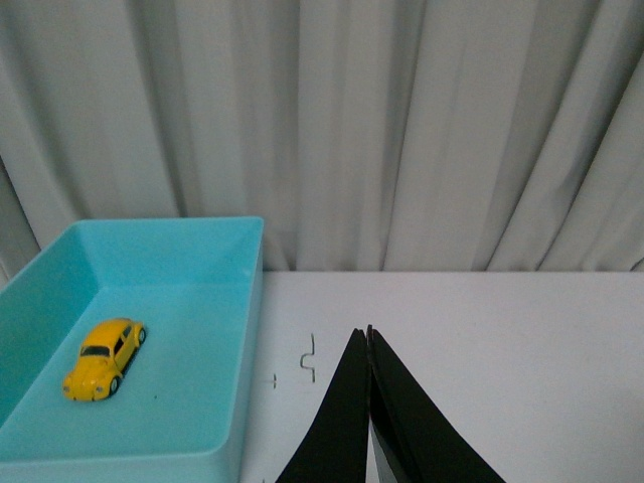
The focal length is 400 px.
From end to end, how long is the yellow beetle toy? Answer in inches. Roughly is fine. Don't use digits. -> three inches
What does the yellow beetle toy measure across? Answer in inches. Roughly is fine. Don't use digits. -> two inches
